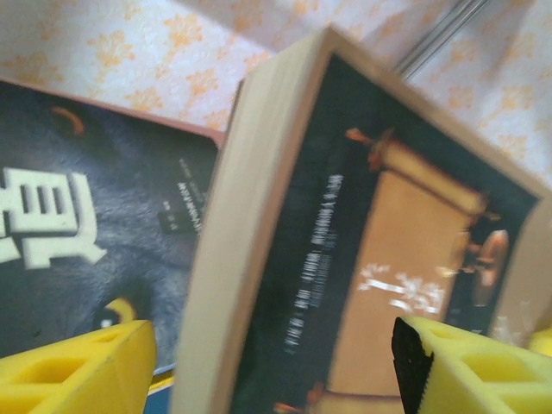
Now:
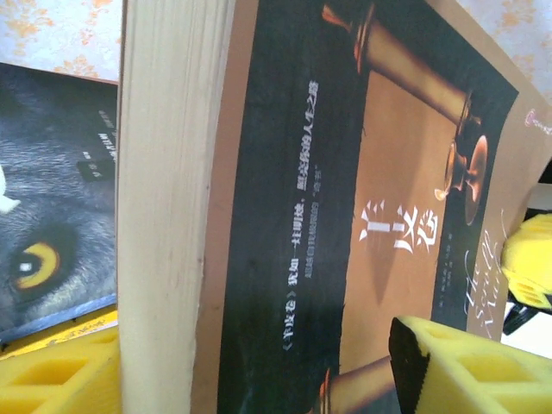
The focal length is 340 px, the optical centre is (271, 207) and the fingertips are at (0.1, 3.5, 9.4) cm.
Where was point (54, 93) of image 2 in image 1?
[144, 139]
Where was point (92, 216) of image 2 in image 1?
[167, 272]
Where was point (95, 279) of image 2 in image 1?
[165, 343]
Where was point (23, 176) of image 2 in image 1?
[112, 224]
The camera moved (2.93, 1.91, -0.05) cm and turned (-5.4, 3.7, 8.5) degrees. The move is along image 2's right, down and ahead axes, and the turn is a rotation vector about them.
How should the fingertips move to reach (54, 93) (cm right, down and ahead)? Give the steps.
Same point in image 1: (144, 139)
Lens distortion: small
Without the rotation = (144, 139) rotated by (5.4, -3.7, -8.5) degrees = (104, 125)
Parallax in x = 104 − 54 = 50 px
Pixels from centre = 104 − 271 = -167 px
Depth = (focal length × move right − pixels from centre × move ahead) ÷ parallax = (340 × 2.93 − (-167) × (-0.05)) ÷ 50 = (996.2 − 8.35) ÷ 50 = 987.85 ÷ 50 = 19.8 cm
Right of the camera ≈ -12.8 cm
Down from the camera ≈ -6.7 cm
From the fingertips = (right, down, depth) − fingertips = (-12.8, -6.7, 19.8) − (0.1, 3.5, 9.4) = (-12.9, -10.2, 10.4) cm
If I closed now, would that point be between the fingertips? no
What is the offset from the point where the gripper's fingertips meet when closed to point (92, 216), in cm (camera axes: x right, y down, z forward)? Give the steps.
Same point in image 1: (167, 272)
Lens distortion: small
Without the rotation = (167, 272) rotated by (5.4, -3.7, -8.5) degrees = (153, 257)
Parallax in x = 153 − 92 = 61 px
Pixels from centre = 153 − 271 = -118 px
Depth = (focal length × move right − pixels from centre × move ahead) ÷ parallax = (340 × 2.93 − (-118) × (-0.05)) ÷ 61 = (996.2 − 5.9) ÷ 61 = 990.3 ÷ 61 = 16.2 cm
Right of the camera = (x − centre x) × depth ÷ focal length = (92 − 271) × 16.2 ÷ 340 = -8.5 cm
Down from the camera = (y − centre y) × depth ÷ focal length = (216 − 207) × 16.2 ÷ 340 = 0.4 cm
From the fingertips = (right, down, depth) − fingertips = (-8.5, 0.4, 16.2) − (0.1, 3.5, 9.4) = (-8.6, -3.1, 6.8) cm
If I closed now, would that point be between the fingertips? no
